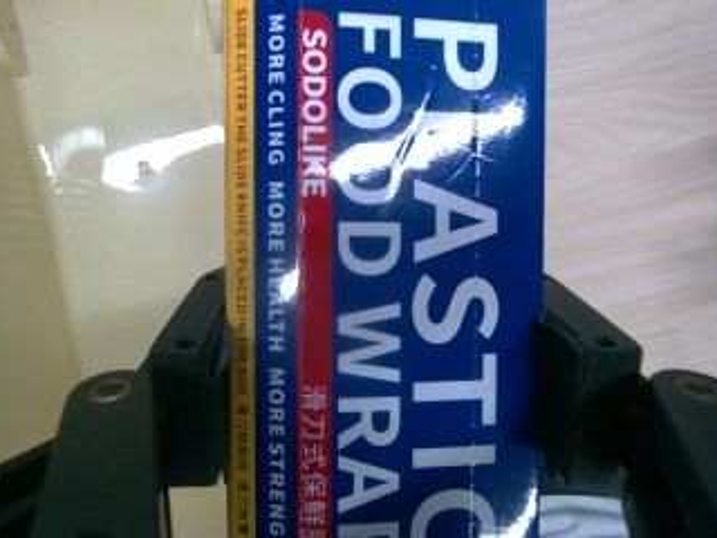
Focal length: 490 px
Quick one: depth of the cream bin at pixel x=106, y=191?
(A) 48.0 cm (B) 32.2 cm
B
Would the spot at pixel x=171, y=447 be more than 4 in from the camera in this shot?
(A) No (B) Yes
A
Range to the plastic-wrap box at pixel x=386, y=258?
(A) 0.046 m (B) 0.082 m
B
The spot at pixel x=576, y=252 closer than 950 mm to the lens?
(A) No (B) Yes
B
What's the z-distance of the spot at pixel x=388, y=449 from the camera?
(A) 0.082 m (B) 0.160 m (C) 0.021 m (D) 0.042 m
A
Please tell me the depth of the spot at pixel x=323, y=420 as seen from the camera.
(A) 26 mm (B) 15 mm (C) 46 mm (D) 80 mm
D
